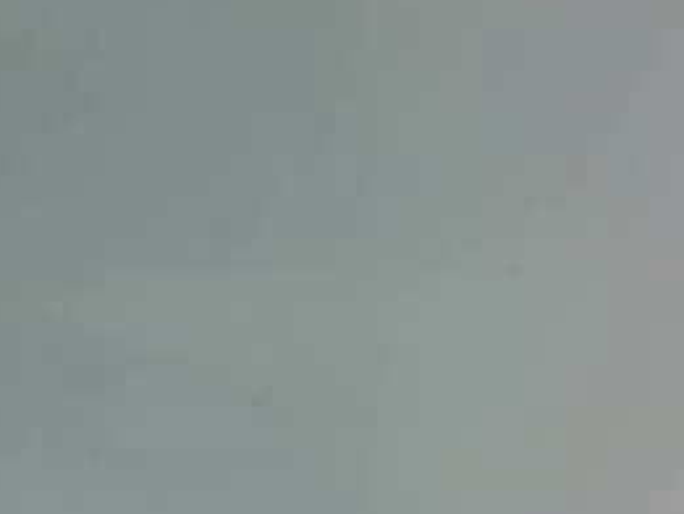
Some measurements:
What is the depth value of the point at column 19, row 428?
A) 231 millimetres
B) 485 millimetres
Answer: B)
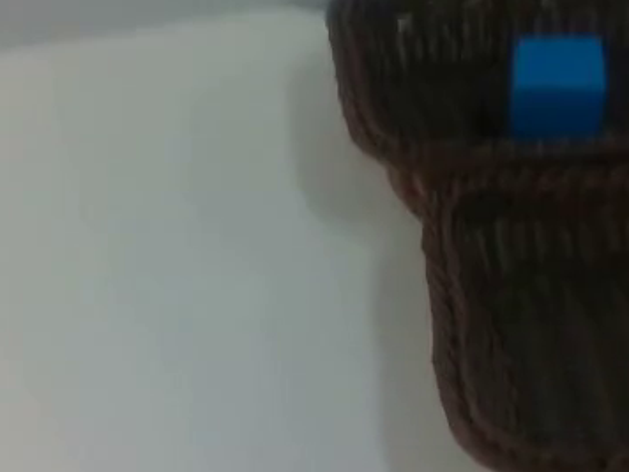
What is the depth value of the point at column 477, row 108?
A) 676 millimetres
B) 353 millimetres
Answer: A)
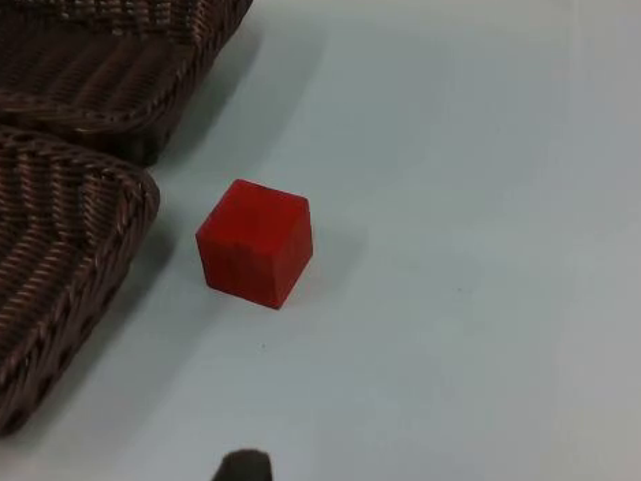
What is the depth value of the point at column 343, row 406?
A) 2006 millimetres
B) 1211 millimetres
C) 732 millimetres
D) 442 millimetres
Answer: D)
